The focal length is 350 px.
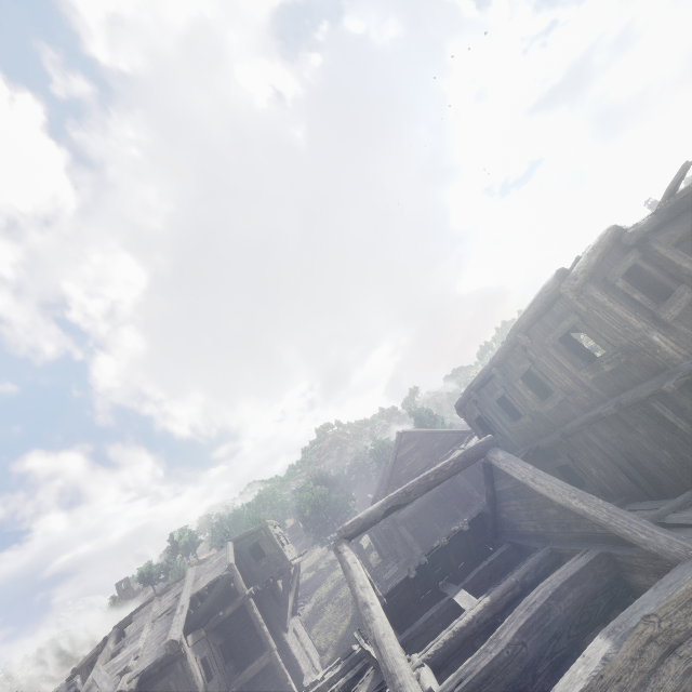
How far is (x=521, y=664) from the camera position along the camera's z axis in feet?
19.5

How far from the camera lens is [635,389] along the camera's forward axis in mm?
7625

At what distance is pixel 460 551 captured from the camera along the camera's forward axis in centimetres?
1193

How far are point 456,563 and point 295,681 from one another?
1348 centimetres

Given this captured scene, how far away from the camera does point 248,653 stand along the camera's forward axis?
61.1 ft

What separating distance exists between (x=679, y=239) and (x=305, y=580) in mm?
54089

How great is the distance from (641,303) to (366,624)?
8614mm

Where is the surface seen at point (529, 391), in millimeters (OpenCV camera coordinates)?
(5686, 1426, 10734)

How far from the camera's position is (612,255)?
8.05 metres

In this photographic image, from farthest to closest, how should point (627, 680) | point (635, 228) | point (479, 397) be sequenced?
point (479, 397) > point (635, 228) > point (627, 680)

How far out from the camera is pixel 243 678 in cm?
1641

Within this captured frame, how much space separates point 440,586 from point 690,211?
510 inches

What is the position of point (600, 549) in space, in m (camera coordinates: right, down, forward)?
(4.94, 3.96, 6.72)

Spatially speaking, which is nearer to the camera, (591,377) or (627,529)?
(627,529)

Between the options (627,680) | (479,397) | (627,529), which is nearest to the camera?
(627,680)

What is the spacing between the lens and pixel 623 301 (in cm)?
746

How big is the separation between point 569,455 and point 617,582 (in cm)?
460

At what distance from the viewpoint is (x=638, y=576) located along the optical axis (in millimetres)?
6117

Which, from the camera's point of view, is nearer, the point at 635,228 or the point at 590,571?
the point at 590,571

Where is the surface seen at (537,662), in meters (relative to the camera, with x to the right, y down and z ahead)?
(3.37, 5.56, 6.08)

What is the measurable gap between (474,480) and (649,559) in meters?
18.2

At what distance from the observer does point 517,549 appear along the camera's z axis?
10695 millimetres

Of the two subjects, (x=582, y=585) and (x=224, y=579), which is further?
(x=224, y=579)
